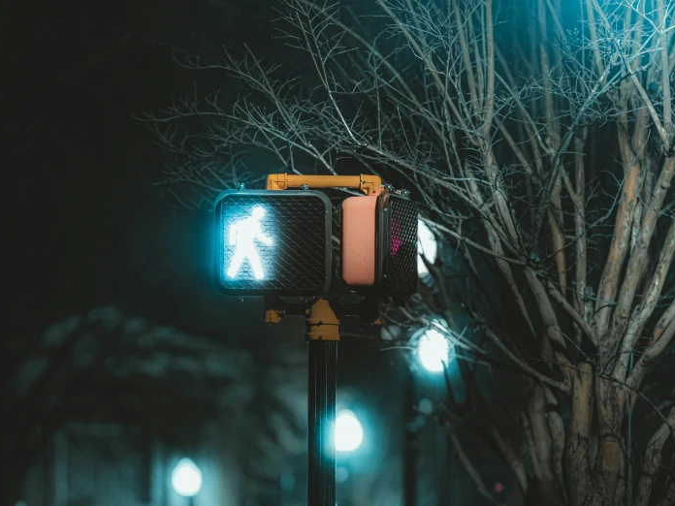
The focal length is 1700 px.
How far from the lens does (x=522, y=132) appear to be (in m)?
17.8

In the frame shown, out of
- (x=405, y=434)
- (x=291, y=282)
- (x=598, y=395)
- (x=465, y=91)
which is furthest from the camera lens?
(x=405, y=434)

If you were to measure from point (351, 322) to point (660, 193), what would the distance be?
806 cm

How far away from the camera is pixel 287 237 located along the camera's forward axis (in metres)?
6.87

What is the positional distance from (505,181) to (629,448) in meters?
3.95

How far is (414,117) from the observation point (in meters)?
19.3

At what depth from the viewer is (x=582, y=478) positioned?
15.0m

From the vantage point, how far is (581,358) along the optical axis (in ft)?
50.0

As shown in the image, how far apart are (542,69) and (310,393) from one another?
8.48 m

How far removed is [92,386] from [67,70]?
13.0ft

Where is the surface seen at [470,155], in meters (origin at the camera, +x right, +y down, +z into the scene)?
(1.32, -0.96, 16.76)

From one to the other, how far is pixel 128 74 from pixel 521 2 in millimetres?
5513

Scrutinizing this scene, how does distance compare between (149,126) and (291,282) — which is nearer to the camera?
(291,282)

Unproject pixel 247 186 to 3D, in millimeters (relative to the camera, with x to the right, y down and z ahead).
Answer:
(-1072, -794, 20272)

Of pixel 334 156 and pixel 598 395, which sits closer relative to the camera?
pixel 598 395

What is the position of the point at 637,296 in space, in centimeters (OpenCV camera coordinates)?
(283, 41, 1603)

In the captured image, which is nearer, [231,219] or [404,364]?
[231,219]

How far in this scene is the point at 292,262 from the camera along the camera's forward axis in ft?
22.6

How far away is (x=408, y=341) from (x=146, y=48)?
4.91 metres

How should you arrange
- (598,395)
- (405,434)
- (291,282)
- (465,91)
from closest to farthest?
(291,282)
(598,395)
(465,91)
(405,434)

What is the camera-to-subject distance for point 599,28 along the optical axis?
1452 cm

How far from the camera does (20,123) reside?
2102 cm

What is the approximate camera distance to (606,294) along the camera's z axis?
14.6 meters
